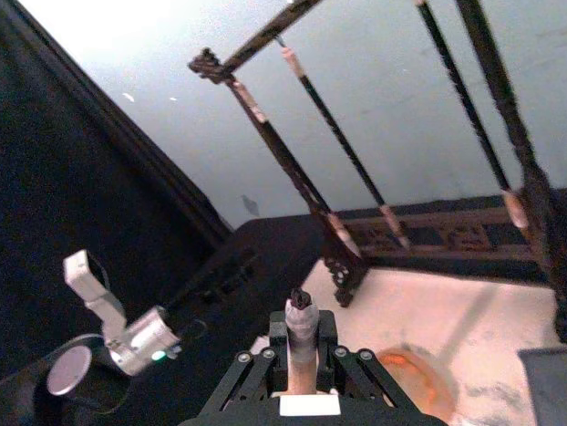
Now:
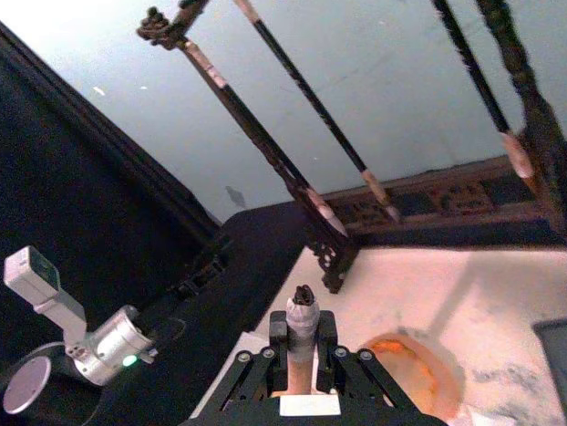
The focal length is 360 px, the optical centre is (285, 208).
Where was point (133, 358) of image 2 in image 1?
[161, 353]
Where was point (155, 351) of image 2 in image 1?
[179, 349]
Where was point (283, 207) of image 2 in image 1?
[296, 220]
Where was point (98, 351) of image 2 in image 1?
[132, 345]
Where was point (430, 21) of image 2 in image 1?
[448, 74]
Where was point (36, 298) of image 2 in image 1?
[89, 296]
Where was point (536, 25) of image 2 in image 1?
[540, 89]
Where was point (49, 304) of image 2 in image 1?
[99, 301]
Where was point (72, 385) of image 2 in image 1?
[107, 373]
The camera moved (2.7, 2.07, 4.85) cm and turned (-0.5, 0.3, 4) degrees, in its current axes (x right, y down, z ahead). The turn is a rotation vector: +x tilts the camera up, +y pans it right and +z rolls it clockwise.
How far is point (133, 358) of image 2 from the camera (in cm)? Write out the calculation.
Match in image 1: (161, 353)
Lens distortion: small
Corrected for the turn = (161, 353) rotated by (0.5, -0.3, -4) degrees = (170, 358)
Disparity in x = 170 - 133 = 37 px
Pixels from centre = 170 - 285 = -115 px
Depth = (focal length * move right - pixels from centre * move ahead) / disparity = (360 * 2.7 - (-115) * 4.85) / 37 = (972 - (-557.75)) / 37 = 1529.75 / 37 = 41.3 cm
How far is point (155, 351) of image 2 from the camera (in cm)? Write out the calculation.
Match in image 1: (179, 349)
Lens distortion: small
Corrected for the turn = (179, 349) rotated by (0.5, -0.3, -4) degrees = (187, 353)
Disparity in x = 187 - 155 = 32 px
Pixels from centre = 187 - 285 = -98 px
Depth = (focal length * move right - pixels from centre * move ahead) / disparity = (360 * 2.7 - (-98) * 4.85) / 32 = (972 - (-475.3)) / 32 = 1447.3 / 32 = 45.2 cm
